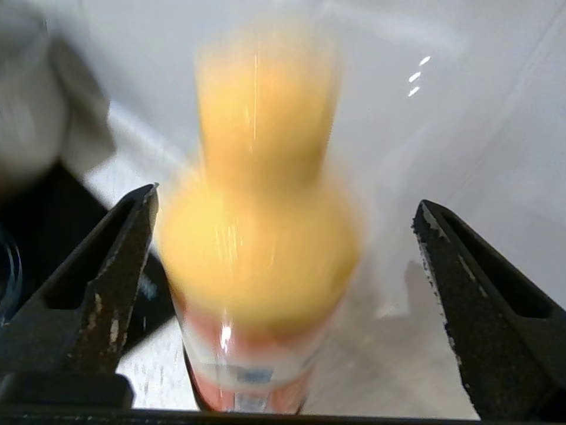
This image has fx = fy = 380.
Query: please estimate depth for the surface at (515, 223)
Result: About 0.193 metres.
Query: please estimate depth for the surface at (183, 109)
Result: About 0.314 metres.
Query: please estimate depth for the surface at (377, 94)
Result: About 0.201 metres.
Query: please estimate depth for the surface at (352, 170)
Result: About 0.246 metres.
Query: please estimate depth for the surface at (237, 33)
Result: About 0.238 metres.
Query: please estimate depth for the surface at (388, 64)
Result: About 0.188 metres.
